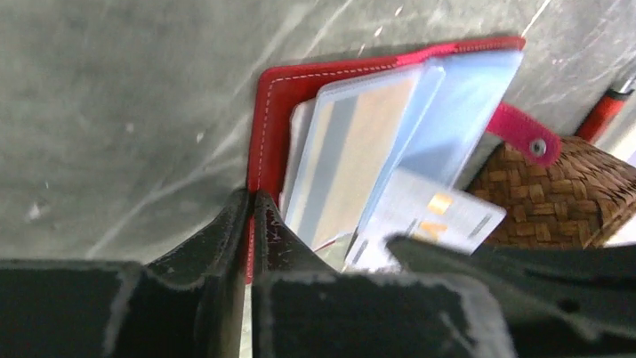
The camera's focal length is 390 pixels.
Query: how far left-right is the woven basket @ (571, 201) relative to the hand
In cm, please.
Result: 20.7 to the right
Query: to reach the red wallet do the jaws go right?
Result: Yes.
Query: Tell me the along-axis distance from the gripper's tips to the red wallet. In cm, please. Leave out the unit.
Result: 1.8
Query: Along the approach direction, how far must the gripper still advance to reach the woven basket? In cm, please. Leave out the unit.
Result: 5.5
